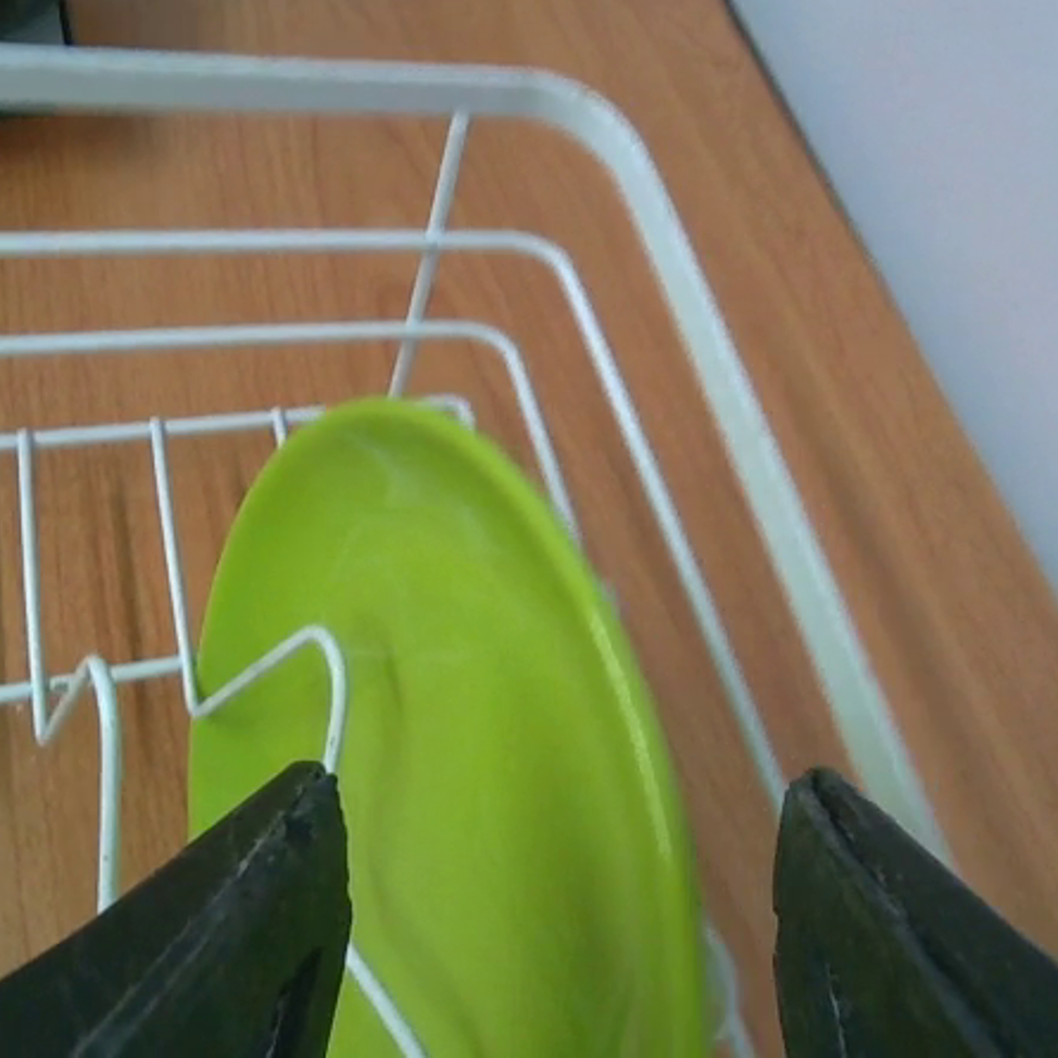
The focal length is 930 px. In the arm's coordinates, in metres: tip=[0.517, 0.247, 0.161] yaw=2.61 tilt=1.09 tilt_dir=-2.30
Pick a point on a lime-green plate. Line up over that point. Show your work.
Lime-green plate: at (483, 702)
Spot straight below the gripper: (474, 863)
Gap right in the image ≈ -0.001 m
Gap up in the image ≈ 0.020 m
Image right, in the arm's axes = (cos(yaw), sin(yaw)) = (cos(2.61), sin(2.61)) = (-0.862, 0.507)
Image up, in the arm's axes = (-sin(yaw), cos(yaw)) = (-0.507, -0.862)
Move = gap right × image right + gap up × image up = -0.001 × (-0.862, 0.507) + 0.020 × (-0.507, -0.862) = (-0.009, -0.018) m
Goal = tip + move = (0.517, 0.247) + (-0.009, -0.018) = (0.508, 0.229) m
Distance to move = √((-0.009)² + (-0.018)²) = 0.02012 m
Lined up to begin with (within 0.02 m)? 0.02012 ≥ 0.02, so no
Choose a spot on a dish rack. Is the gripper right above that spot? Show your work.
Dish rack: at (269, 79)
Spot straight below the gripper: (474, 863)
Gap right in the image ≈ -0.050 m
Gap up in the image ≈ 0.131 m
Image right, in the arm's axes = (cos(yaw), sin(yaw)) = (cos(2.61), sin(2.61)) = (-0.862, 0.507)
Image up, in the arm's axes = (-sin(yaw), cos(yaw)) = (-0.507, -0.862)
Move = gap right × image right + gap up × image up = -0.050 × (-0.862, 0.507) + 0.131 × (-0.507, -0.862) = (-0.023, -0.138) m
Goal = tip + move = (0.517, 0.247) + (-0.023, -0.138) = (0.494, 0.109) m
Distance to move = √((-0.023)² + (-0.138)²) = 0.140 m
Lined up (within 0.02 m)? 0.140 ≥ 0.02, so no
